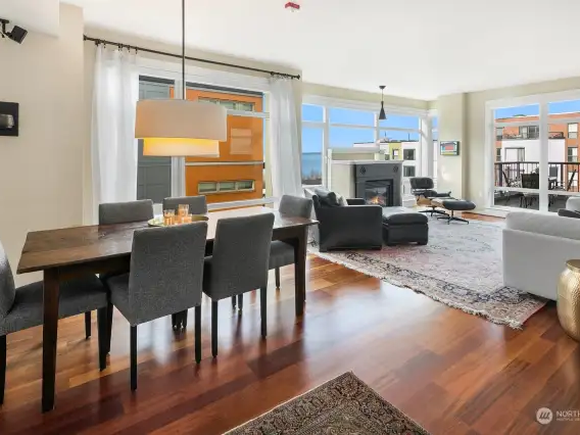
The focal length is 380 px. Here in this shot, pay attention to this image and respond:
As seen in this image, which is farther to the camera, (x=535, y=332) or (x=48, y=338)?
(x=535, y=332)

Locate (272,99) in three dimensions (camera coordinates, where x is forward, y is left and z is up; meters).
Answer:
(5.83, 0.28, 1.83)

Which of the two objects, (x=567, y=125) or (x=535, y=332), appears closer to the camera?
(x=535, y=332)

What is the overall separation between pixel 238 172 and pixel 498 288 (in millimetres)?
4028

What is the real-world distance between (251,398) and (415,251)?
11.8ft

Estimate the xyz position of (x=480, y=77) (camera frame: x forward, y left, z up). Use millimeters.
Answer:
(6802, -3449, 2544)

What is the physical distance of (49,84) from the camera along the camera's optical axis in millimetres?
3450

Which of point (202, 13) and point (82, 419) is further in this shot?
point (202, 13)

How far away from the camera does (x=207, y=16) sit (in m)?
3.89

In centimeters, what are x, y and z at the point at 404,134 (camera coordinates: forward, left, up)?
(915, -280, 203)

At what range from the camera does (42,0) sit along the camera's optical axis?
271 centimetres

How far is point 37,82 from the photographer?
11.1ft

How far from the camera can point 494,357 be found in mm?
2442

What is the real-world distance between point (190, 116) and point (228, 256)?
0.94 meters

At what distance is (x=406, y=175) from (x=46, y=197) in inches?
313

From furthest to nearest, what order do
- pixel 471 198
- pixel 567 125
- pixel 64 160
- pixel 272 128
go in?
pixel 471 198
pixel 567 125
pixel 272 128
pixel 64 160

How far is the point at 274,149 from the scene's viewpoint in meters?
5.85

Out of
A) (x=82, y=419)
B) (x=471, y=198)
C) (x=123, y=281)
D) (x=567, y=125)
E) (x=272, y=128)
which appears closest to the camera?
(x=82, y=419)

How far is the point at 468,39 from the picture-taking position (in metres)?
4.62

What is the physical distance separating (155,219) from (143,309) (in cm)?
94

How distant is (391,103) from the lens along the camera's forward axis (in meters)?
8.64

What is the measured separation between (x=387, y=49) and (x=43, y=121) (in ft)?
13.6

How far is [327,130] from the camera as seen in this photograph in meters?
7.55
